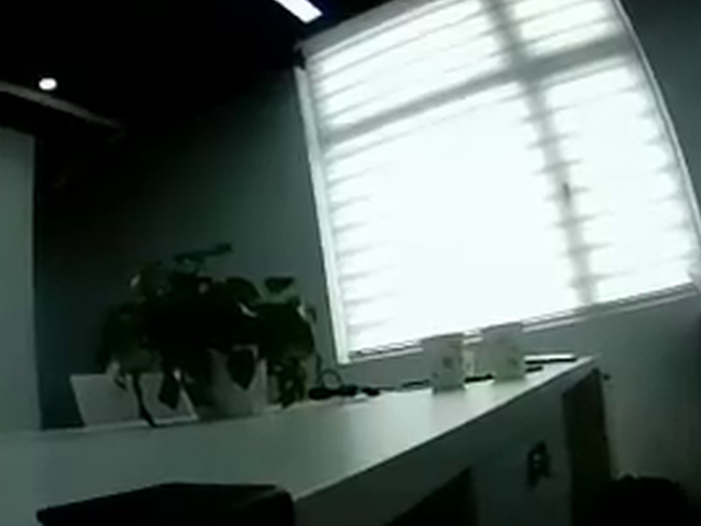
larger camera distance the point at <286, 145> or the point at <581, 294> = the point at <286, 145>
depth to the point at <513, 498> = 0.35 m
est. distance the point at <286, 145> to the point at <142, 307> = 2.21 m
